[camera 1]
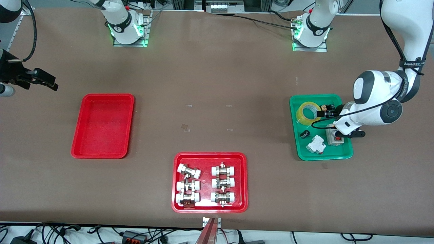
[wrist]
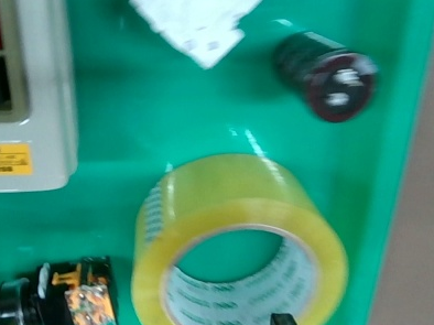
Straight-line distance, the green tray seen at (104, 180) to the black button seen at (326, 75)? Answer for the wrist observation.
13.1 cm
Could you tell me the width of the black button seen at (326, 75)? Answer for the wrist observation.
2.5 cm
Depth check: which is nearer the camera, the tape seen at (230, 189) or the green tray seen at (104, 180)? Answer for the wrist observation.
The tape
